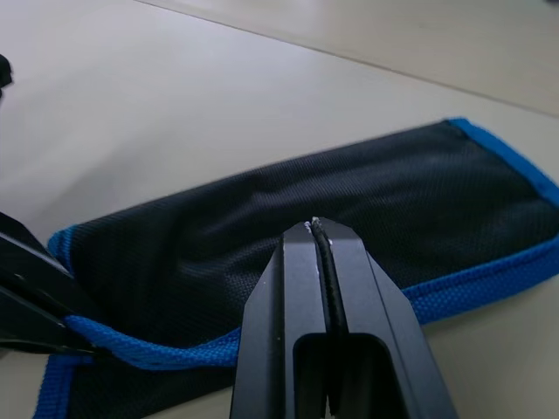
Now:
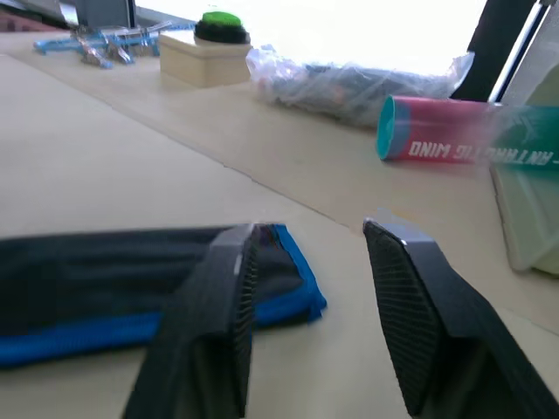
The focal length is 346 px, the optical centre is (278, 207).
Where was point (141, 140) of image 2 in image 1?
[211, 53]
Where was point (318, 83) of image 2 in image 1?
out of view
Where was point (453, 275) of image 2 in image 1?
on the gripper
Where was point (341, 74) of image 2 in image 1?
out of view
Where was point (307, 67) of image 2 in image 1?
out of view
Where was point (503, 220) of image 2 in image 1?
out of view
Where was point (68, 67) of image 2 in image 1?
out of view
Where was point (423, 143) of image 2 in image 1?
out of view
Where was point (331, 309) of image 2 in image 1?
out of view
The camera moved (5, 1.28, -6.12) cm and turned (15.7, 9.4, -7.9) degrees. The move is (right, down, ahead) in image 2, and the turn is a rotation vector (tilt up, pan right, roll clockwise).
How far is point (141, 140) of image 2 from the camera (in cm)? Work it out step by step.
In image 1: (211, 53)
Lens distortion: small
Corrected for the turn = (211, 53) rotated by (-15.7, -9.4, 7.9) degrees = (173, 142)
Parallax in x = 173 − 141 = 32 px
Pixels from centre = 173 − 278 = -105 px
Depth = (focal length × move right − pixels from centre × move ahead) ÷ parallax = (346 × 5 − (-105) × (-6.12)) ÷ 32 = (1730 − 642.6) ÷ 32 = 1087.4 ÷ 32 = 34.0 cm
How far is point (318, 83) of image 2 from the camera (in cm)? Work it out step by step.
In image 1: out of view, so can't triangulate
Estimated depth ≈ 41.9 cm
